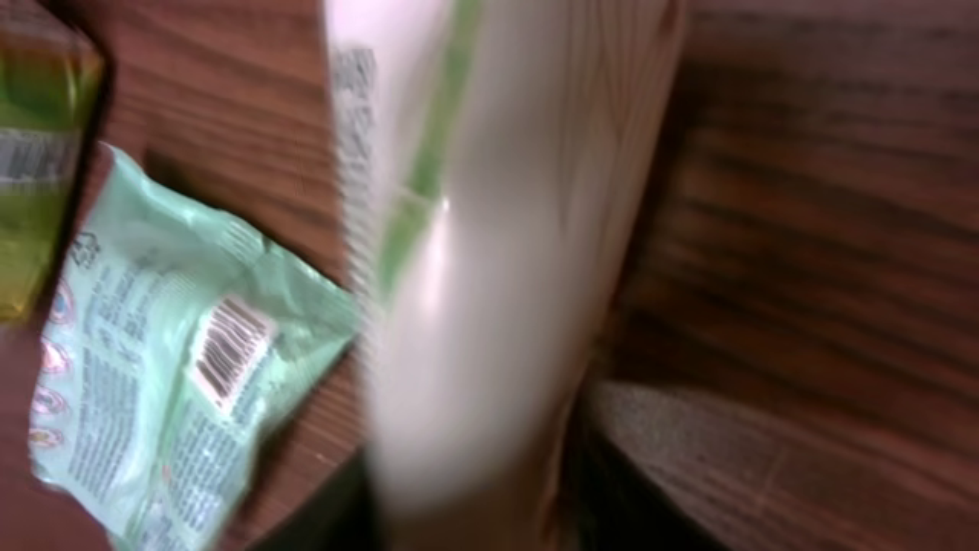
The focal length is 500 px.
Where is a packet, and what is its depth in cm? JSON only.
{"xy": [199, 329], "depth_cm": 12.5}
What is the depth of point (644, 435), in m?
0.11
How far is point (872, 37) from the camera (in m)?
0.08
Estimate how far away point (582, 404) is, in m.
0.11
